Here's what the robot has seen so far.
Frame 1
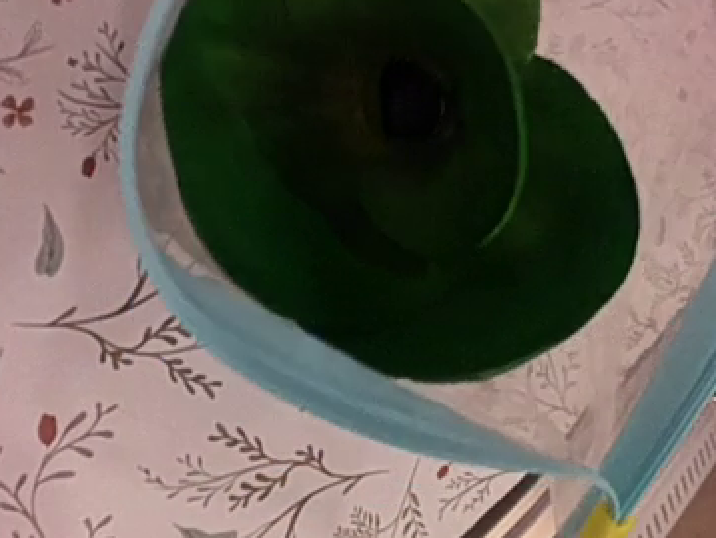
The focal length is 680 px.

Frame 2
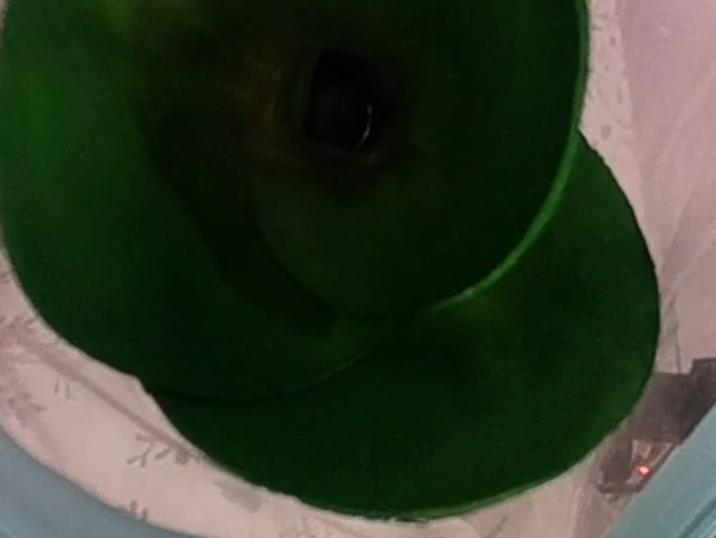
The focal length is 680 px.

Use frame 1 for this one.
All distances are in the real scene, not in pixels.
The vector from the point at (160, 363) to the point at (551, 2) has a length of 34.4 cm.
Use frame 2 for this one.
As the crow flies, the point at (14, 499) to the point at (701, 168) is 69.3 cm.
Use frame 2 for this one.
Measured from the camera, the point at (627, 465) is 52.9 cm away.
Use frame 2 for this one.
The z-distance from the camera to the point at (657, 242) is 71.3 cm.
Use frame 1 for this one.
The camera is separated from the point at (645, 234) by 45.4 cm.
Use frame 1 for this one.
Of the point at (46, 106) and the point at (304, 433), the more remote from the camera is the point at (304, 433).
